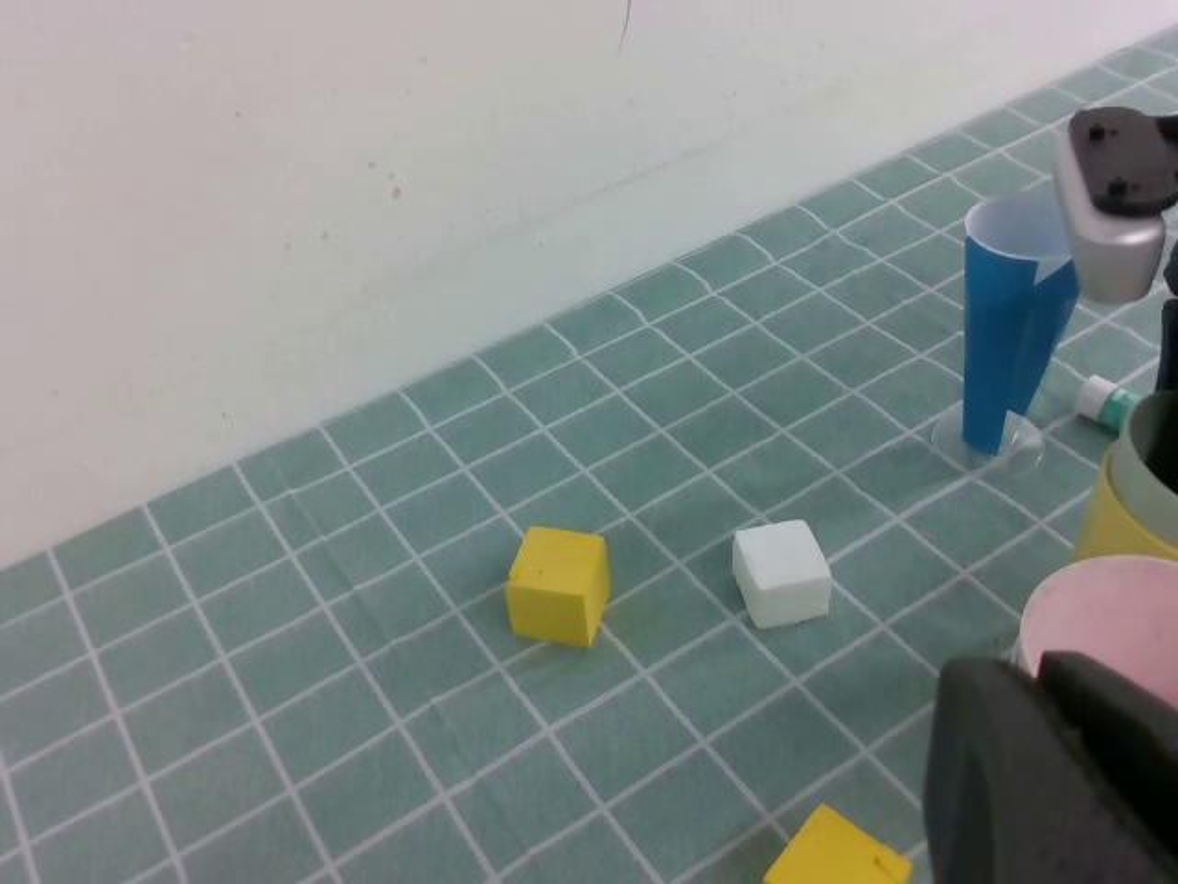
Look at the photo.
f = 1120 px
After rotating the frame by 180°, which direction from the white cube near (x=779, y=562), right or left, would you look to find the pink cup? Format: JSON
=> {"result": "left"}
If the yellow cube near (x=558, y=581) were knocked directly away from the white cube near (x=779, y=562), would it slide toward the right or left edge of the picture? Format: JSON
=> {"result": "left"}
Which image half, left or right, should the arm drop a lid in so it is on the other side from the pink cup? Format: JSON
=> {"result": "left"}
